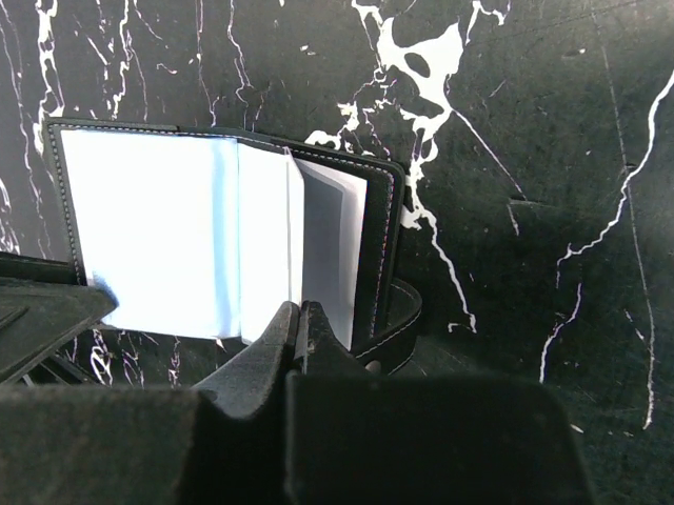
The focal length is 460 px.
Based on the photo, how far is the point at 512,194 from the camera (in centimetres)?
13.6

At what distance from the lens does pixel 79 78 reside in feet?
0.781

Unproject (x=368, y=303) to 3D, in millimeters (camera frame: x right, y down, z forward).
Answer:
(11, 19, 171)

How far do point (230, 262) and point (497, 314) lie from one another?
4.52 inches

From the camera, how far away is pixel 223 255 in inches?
7.92

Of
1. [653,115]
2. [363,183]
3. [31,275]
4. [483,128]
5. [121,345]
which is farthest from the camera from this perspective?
[121,345]

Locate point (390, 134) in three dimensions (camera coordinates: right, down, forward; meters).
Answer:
(0.017, -0.039, 0.152)

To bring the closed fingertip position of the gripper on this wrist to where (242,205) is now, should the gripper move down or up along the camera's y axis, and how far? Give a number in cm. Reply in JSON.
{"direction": "up", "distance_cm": 3.9}

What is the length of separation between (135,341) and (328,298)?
0.579 feet

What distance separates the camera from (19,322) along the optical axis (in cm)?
19.7

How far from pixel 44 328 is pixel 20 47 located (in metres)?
0.173

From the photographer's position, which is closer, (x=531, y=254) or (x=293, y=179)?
(x=531, y=254)

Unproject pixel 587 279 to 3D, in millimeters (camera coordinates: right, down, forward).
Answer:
(72, 8, 132)

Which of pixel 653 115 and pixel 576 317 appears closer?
pixel 653 115

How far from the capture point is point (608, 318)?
133 mm

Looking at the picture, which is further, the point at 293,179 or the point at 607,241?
the point at 293,179

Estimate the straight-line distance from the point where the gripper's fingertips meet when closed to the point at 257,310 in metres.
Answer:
0.065

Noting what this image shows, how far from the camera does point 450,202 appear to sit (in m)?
0.148

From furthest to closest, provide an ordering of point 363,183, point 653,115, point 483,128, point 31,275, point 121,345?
1. point 121,345
2. point 31,275
3. point 363,183
4. point 483,128
5. point 653,115

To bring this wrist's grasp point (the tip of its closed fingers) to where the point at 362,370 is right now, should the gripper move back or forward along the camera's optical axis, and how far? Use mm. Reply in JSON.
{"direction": "back", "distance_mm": 63}

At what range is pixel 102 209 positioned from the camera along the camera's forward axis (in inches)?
7.65

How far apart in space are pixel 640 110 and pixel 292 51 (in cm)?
10.9

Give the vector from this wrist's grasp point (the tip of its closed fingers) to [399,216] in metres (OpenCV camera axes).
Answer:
(0.034, -0.032, 0.009)

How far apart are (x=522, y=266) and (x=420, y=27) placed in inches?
3.07

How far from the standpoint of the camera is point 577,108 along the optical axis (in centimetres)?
12.1

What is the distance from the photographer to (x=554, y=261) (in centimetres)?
13.6

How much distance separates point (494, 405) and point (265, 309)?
0.177m
